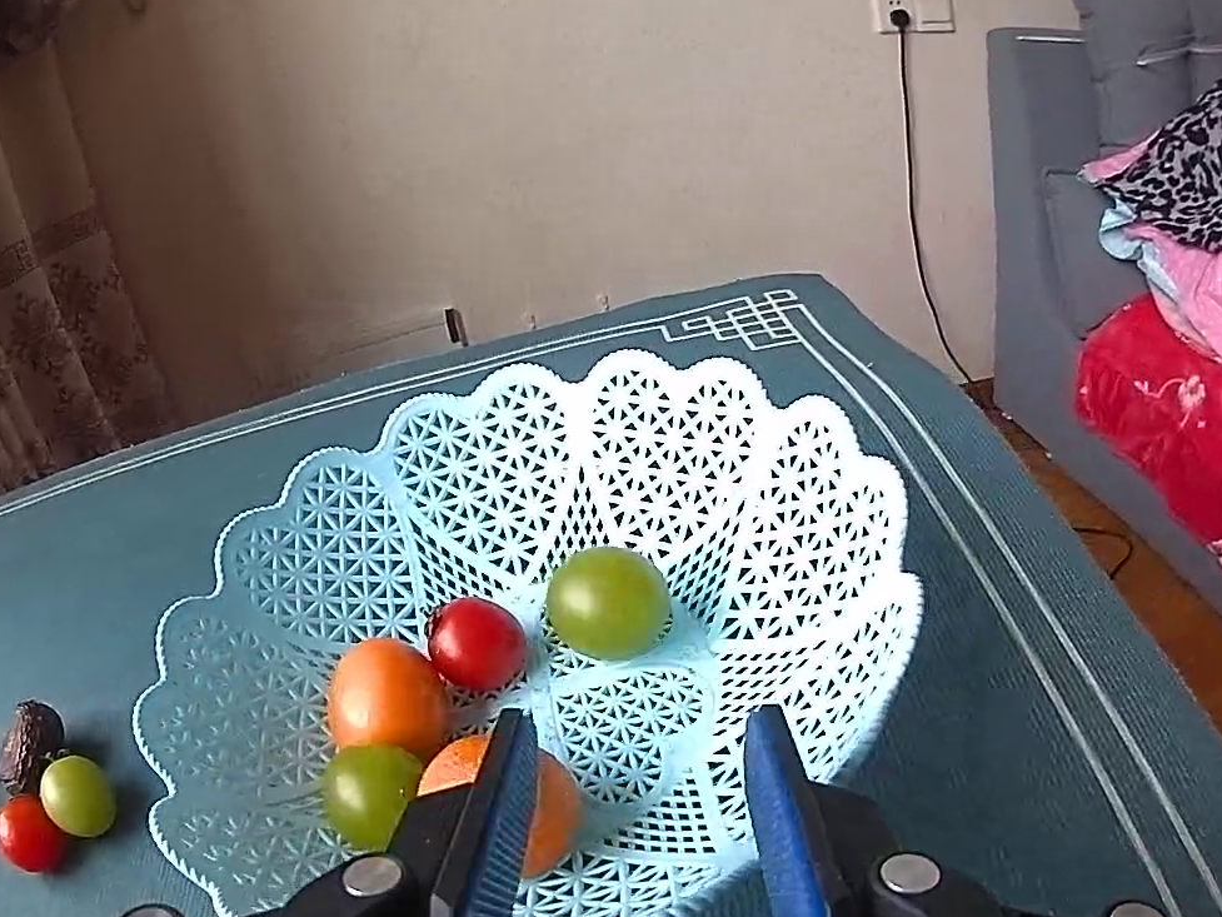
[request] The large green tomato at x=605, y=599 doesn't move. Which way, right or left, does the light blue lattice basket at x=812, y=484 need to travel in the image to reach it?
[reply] left
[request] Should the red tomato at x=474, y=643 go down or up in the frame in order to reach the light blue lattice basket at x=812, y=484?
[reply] up
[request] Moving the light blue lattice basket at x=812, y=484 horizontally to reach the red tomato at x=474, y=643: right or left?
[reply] left
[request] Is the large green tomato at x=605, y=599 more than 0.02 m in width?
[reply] yes
